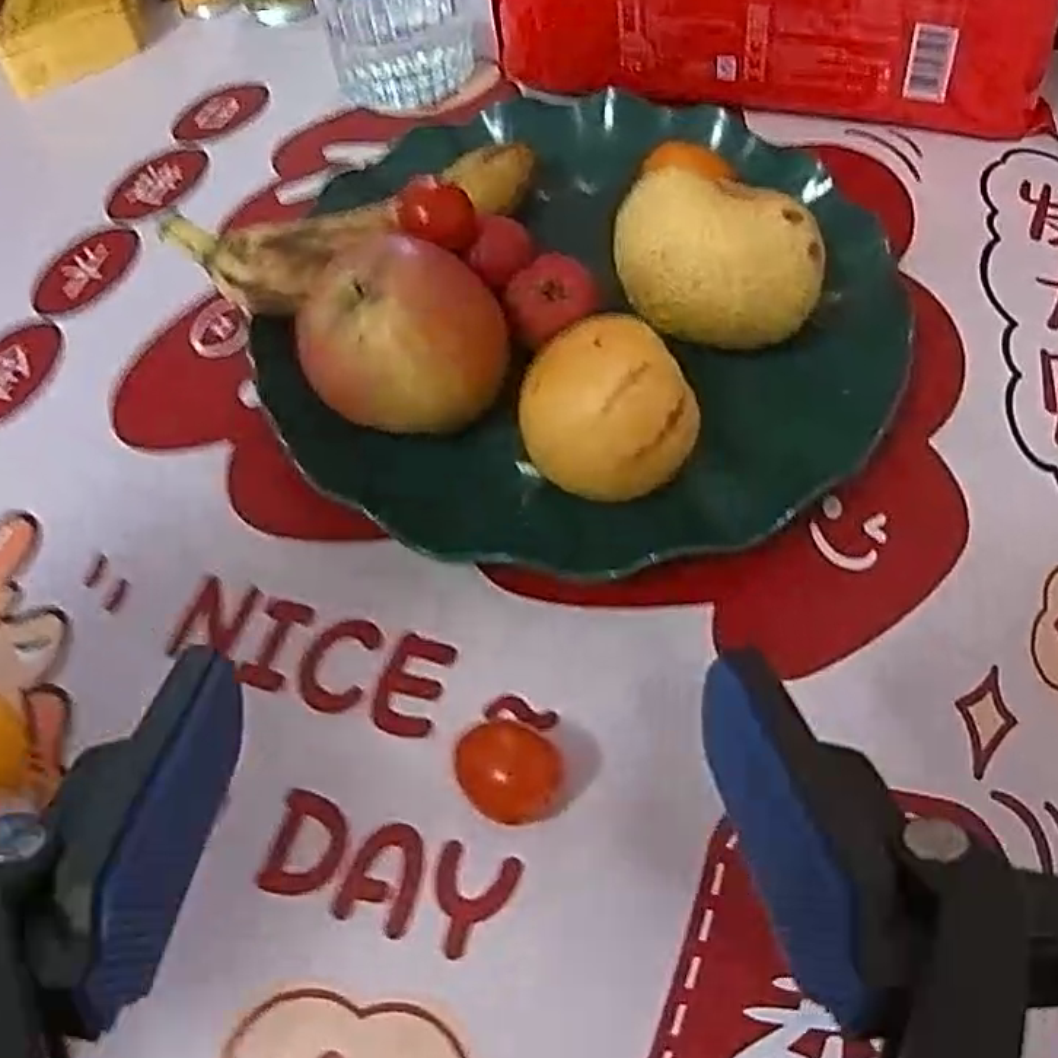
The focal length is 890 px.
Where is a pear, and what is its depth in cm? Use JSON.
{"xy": [717, 257], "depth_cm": 26.8}
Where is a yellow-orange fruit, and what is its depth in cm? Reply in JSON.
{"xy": [605, 407], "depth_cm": 24.1}
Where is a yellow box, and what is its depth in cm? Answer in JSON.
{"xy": [67, 15], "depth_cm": 50.7}
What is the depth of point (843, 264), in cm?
31.1
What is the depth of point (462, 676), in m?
0.252
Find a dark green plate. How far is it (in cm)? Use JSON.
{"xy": [834, 432], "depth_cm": 26.5}
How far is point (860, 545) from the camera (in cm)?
26.0
